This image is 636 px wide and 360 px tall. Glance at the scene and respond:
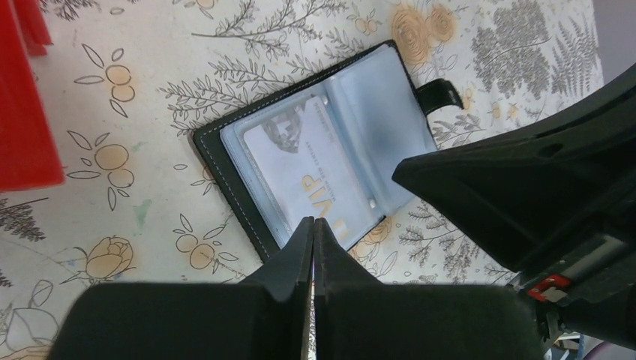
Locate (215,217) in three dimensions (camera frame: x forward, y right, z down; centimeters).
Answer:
(16.4, -5.3, 1.8)

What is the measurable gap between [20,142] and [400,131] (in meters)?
0.191

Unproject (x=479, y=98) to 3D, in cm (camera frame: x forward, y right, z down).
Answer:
(28.7, 14.3, -7.6)

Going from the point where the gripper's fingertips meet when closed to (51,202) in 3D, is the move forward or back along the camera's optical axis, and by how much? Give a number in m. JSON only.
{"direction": "back", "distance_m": 0.020}

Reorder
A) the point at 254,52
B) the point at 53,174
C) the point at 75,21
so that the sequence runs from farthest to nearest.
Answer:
the point at 254,52 → the point at 75,21 → the point at 53,174

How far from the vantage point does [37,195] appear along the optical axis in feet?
0.417

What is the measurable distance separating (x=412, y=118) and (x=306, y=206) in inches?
4.06

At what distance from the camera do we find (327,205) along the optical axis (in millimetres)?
188

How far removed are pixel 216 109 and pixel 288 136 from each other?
0.039 meters

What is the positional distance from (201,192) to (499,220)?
0.153 metres

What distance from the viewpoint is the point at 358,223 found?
20.1 centimetres

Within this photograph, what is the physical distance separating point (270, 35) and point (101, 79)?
0.289 ft

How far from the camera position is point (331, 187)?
19.0 centimetres

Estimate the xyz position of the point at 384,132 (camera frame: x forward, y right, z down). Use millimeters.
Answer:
(210, 42, -33)

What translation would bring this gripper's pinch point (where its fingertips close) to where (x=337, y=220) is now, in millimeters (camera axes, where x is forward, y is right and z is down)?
(43, 13, 4)

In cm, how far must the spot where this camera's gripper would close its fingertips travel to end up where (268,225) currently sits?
3.2

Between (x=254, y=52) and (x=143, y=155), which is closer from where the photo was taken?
(x=143, y=155)

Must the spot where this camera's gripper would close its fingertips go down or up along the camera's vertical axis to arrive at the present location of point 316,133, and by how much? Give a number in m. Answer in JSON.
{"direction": "up", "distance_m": 0.047}

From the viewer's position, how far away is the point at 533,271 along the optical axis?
0.151 m

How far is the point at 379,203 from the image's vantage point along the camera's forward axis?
0.694ft

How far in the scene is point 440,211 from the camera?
0.598 feet

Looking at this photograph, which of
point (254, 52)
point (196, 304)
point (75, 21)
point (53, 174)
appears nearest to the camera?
point (196, 304)

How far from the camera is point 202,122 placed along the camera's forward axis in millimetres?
161

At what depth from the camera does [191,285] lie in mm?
33

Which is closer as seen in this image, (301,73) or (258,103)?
(258,103)

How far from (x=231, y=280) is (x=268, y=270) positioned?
0.302 ft

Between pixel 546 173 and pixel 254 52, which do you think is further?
pixel 254 52
